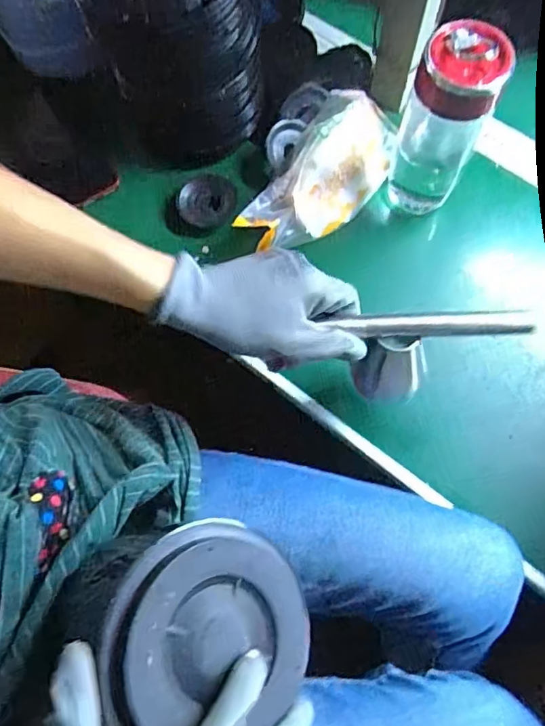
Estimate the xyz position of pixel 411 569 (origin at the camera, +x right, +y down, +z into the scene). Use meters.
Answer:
(0.101, 0.151, 0.395)

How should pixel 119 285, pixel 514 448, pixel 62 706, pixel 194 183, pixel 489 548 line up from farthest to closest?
1. pixel 194 183
2. pixel 514 448
3. pixel 489 548
4. pixel 119 285
5. pixel 62 706

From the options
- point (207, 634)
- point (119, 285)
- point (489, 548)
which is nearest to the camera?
point (207, 634)

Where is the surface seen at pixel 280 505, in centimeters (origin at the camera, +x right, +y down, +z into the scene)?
(0.7, 11.1, 42.3)

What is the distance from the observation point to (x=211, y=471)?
444 millimetres

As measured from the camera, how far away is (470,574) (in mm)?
393

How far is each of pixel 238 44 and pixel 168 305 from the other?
277 mm

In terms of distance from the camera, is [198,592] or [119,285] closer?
[198,592]

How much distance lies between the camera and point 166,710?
26.7cm

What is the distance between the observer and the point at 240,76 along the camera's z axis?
1.678ft

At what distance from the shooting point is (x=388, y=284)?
0.607 meters

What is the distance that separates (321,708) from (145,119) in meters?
0.583

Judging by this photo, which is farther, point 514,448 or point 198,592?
point 514,448

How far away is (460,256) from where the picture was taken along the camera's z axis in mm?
603

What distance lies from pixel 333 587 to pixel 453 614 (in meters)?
0.089

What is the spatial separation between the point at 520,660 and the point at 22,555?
0.555 meters

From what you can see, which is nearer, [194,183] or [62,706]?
[62,706]

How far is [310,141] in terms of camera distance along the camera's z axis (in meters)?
0.516

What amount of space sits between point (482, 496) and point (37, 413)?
391 mm

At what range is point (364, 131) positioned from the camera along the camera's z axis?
54.7cm

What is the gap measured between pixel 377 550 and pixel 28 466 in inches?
10.35

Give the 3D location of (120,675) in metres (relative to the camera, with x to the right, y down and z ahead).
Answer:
(-0.075, 0.154, 0.268)

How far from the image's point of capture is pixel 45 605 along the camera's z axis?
34.8 centimetres
